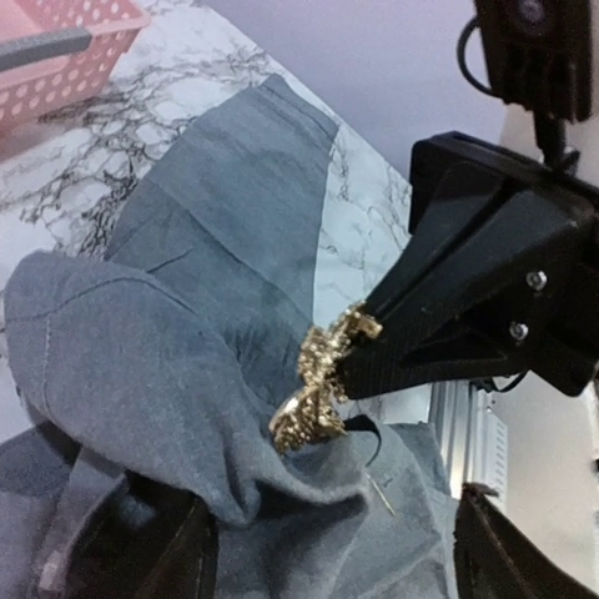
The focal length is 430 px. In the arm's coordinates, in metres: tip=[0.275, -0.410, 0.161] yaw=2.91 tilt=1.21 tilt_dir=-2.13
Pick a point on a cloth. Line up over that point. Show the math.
Cloth: pixel (144, 333)
Where the gripper would land: (147, 527)
Offset right in the picture ≈ -0.045 m
Offset up in the picture ≈ 0.052 m
Picture right, in the arm's axes = (cos(yaw), sin(yaw)) = (cos(2.91), sin(2.91)) = (-0.973, 0.230)
Picture up, in the arm's axes = (-sin(yaw), cos(yaw)) = (-0.230, -0.973)
Move = offset right × picture right + offset up × picture up = -0.045 × (-0.973, 0.230) + 0.052 × (-0.230, -0.973) = (0.032, -0.061) m
New position = tip + move = (0.275, -0.410) + (0.032, -0.061) = (0.307, -0.471) m
Distance to move = √(0.032² + (-0.061)²) = 0.069 m
Lined up already (within 0.02 m)? 0.069 ≥ 0.02, so no
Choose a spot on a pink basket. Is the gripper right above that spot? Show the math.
Pink basket: pixel (16, 59)
Where the gripper would land: (147, 527)
Offset right in the picture ≈ -0.162 m
Offset up in the picture ≈ 0.173 m
Picture right, in the arm's axes = (cos(yaw), sin(yaw)) = (cos(2.91), sin(2.91)) = (-0.973, 0.230)
Picture up, in the arm's axes = (-sin(yaw), cos(yaw)) = (-0.230, -0.973)
Move = offset right × picture right + offset up × picture up = -0.162 × (-0.973, 0.230) + 0.173 × (-0.230, -0.973) = (0.118, -0.206) m
New position = tip + move = (0.275, -0.410) + (0.118, -0.206) = (0.393, -0.616) m
Distance to move = √(0.118² + (-0.206)²) = 0.237 m
Lined up (within 0.02 m)? 0.237 ≥ 0.02, so no
